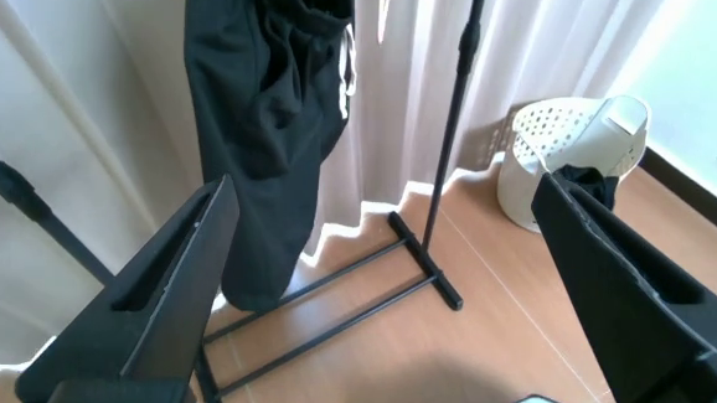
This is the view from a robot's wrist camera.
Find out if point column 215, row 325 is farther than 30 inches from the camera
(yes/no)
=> yes
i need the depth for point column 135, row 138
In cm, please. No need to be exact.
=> ~78 centimetres
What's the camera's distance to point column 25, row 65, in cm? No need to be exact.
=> ~61 centimetres
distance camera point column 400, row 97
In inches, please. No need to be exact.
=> ~42 inches
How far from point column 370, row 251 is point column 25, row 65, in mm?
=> ~1039 millimetres
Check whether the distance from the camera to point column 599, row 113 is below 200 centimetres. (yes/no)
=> yes
